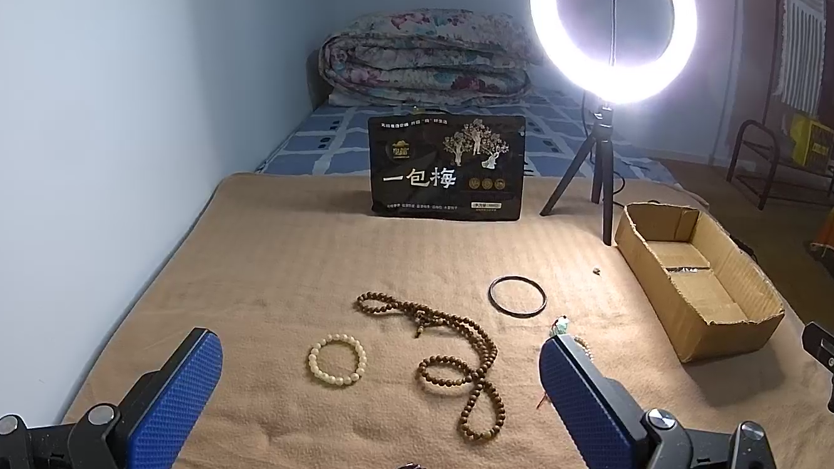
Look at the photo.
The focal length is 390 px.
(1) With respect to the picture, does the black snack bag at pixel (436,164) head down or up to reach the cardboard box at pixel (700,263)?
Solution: down
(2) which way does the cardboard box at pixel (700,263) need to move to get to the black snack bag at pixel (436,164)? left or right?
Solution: left
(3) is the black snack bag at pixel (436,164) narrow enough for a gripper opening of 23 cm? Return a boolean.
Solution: true
